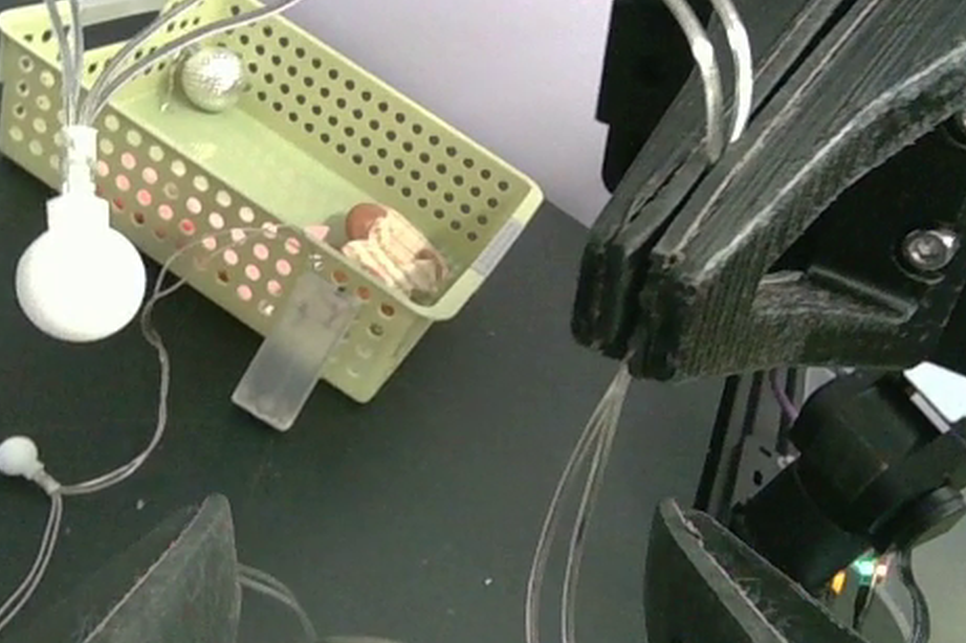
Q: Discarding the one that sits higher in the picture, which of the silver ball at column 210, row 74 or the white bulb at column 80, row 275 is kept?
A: The white bulb
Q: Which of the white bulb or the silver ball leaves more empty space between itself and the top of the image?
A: The white bulb
